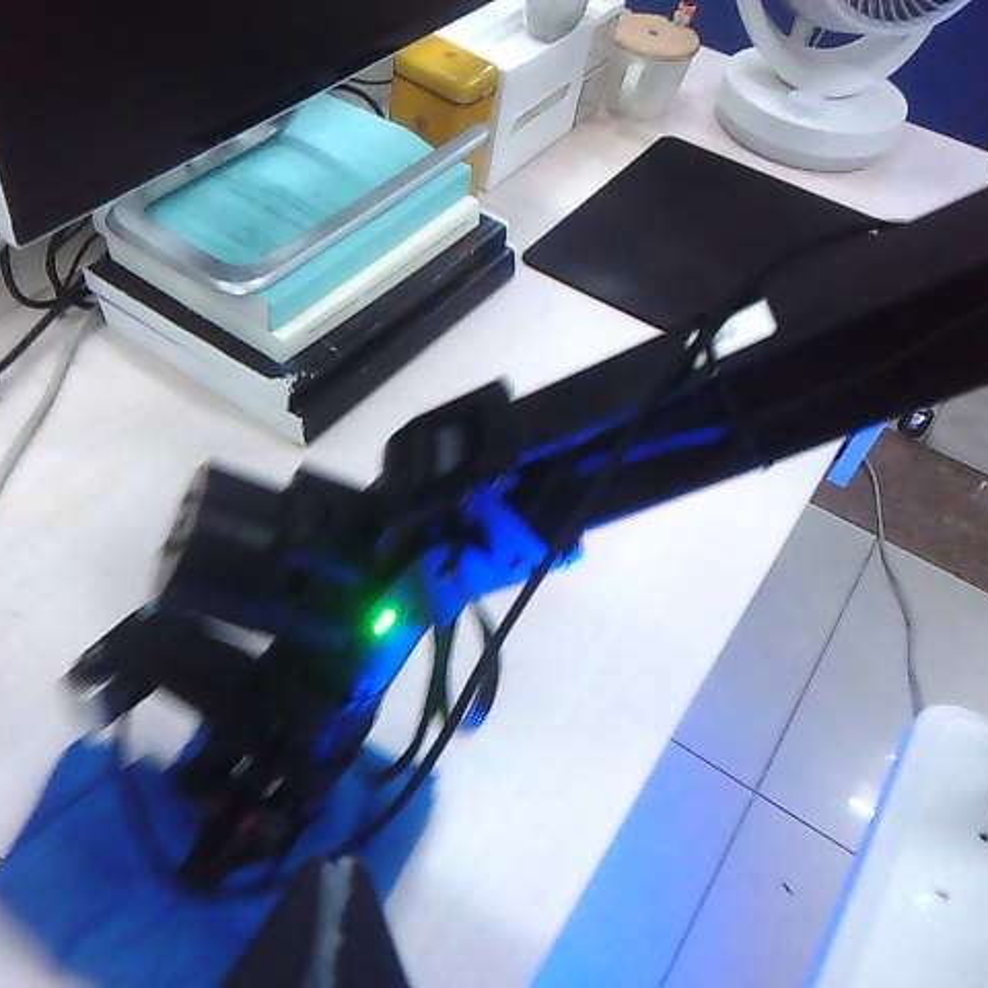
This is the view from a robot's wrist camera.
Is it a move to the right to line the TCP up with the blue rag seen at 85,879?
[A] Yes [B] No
B

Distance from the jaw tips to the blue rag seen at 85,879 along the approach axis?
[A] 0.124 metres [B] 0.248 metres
B

